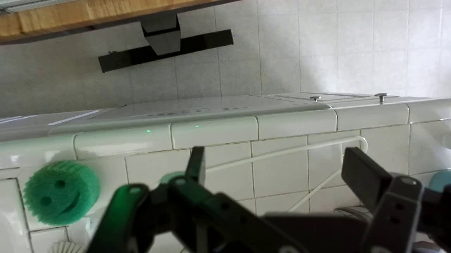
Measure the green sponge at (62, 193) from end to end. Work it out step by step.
Actual span ≈ 9.9 cm
Edges: (43, 166), (80, 218)
Span in the image = √((80 − 43)² + (218 − 166)²) = 64 px
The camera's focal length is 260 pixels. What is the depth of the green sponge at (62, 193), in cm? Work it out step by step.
Depth = focal length × actual span / span in the image = 260 × 9.9 / 64 = 40.2 cm
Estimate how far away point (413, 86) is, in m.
1.642
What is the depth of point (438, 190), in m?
0.535
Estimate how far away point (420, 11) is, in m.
1.576
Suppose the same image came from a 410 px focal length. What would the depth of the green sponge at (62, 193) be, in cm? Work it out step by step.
Depth = focal length × actual span / span in the image = 410 × 9.9 / 64 = 63.4 cm
